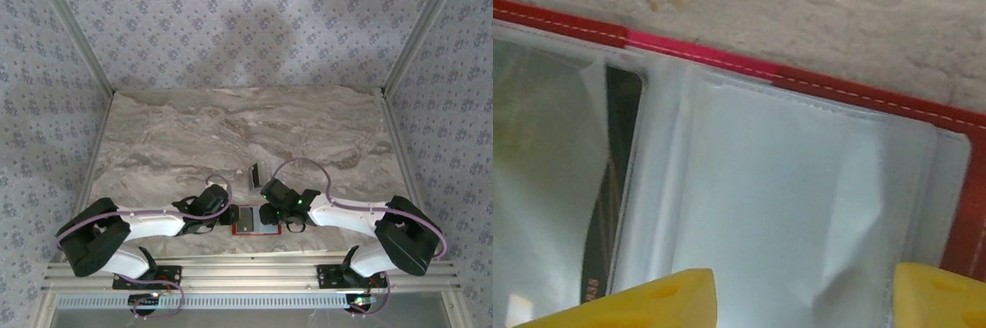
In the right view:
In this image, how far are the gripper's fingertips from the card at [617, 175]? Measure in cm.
6.1 cm
